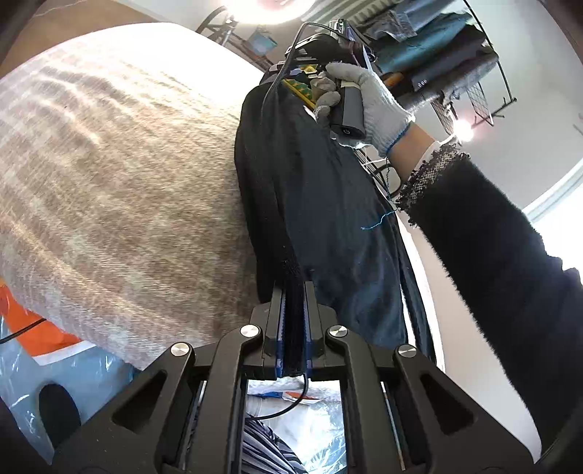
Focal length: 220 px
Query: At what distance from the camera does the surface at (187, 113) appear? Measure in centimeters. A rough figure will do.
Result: 22 centimeters.
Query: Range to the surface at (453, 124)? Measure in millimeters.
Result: 940 millimeters.
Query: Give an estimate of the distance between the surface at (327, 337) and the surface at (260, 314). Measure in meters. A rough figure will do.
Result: 0.03 meters.
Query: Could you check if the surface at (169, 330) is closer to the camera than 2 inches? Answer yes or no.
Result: No.
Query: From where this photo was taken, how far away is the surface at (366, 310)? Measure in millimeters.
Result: 262 millimeters.
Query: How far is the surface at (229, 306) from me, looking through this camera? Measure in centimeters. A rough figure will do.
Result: 16 centimeters.
